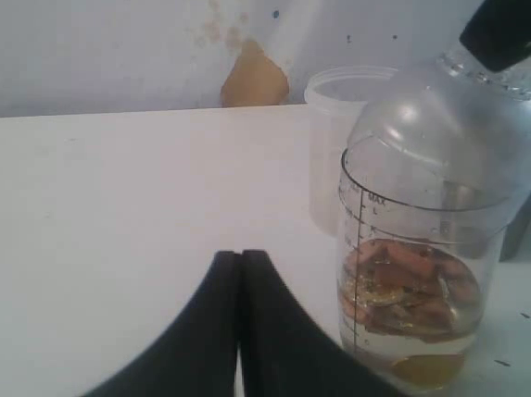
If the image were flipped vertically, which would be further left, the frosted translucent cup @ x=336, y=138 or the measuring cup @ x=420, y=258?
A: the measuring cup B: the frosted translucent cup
B
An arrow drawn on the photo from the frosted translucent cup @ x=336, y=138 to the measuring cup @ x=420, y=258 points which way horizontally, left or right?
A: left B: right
B
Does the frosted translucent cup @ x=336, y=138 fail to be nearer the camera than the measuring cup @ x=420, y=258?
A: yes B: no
A
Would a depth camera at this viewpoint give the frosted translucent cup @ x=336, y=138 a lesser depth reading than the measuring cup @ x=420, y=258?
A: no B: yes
A
